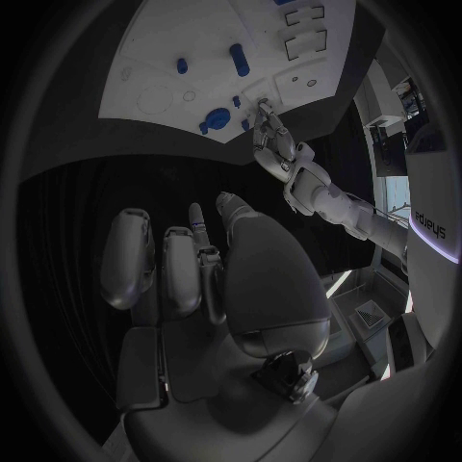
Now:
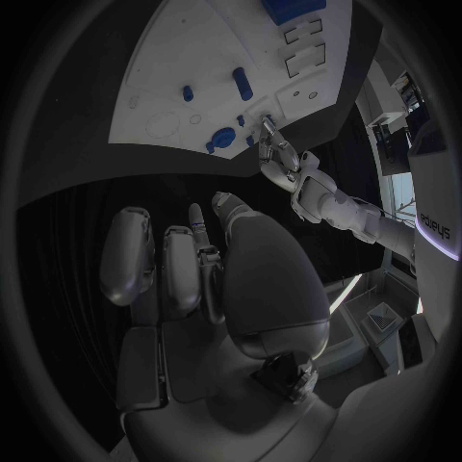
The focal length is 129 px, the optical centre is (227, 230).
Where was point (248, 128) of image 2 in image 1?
[244, 111]
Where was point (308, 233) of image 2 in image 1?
[300, 226]
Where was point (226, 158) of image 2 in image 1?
[220, 142]
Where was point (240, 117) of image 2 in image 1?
[235, 98]
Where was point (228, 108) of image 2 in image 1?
[224, 86]
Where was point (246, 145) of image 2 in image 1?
[242, 129]
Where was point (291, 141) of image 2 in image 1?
[288, 128]
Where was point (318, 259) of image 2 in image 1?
[308, 252]
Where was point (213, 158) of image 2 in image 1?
[206, 140]
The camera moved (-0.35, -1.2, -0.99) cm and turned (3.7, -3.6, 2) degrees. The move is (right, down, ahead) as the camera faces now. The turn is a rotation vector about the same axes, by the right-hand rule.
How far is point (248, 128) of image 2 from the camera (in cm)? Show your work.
Match in image 1: (244, 111)
Lens distortion: too large to triangulate
Depth: about 29.8 cm
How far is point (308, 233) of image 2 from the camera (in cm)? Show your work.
Match in image 1: (300, 226)
Lens distortion: too large to triangulate
Depth: about 96.3 cm
